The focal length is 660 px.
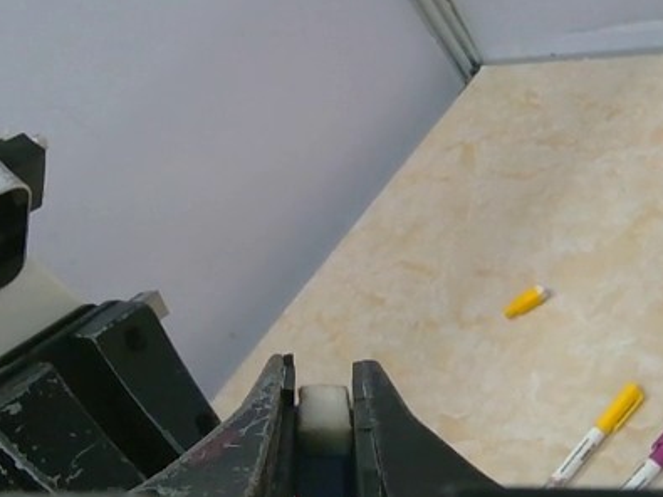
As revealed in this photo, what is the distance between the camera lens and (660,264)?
1.693ft

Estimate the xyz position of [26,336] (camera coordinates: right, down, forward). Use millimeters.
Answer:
(-86, 25, 186)

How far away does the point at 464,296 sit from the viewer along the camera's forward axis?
2.067 ft

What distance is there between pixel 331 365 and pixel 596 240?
28.9 centimetres

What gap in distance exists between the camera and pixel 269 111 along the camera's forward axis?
82.8 centimetres

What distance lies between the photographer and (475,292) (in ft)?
2.047

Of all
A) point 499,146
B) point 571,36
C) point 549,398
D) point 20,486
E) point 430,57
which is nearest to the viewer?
point 20,486

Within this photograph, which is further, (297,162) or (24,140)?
(297,162)

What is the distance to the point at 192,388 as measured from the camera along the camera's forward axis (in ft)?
0.628

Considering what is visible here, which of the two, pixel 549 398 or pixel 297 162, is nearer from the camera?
pixel 549 398

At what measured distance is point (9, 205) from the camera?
0.535 feet

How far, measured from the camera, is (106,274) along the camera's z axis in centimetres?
75.4

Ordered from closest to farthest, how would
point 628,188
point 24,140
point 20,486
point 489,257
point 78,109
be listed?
point 20,486, point 24,140, point 628,188, point 489,257, point 78,109

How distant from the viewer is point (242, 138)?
81.5 centimetres

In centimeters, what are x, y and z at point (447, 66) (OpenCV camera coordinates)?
(16.8, -26.2, 96.0)

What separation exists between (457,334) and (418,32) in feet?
1.637

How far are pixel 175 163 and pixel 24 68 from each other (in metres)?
0.182

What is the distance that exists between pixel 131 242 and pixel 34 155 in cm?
60.2

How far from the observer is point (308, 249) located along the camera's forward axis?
88.8 cm

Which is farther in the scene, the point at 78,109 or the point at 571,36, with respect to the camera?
the point at 571,36

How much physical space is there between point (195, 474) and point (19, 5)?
70.9cm

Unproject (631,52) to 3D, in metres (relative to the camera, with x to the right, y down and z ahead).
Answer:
(0.341, -0.221, 0.744)

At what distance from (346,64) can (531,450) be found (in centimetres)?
57.1
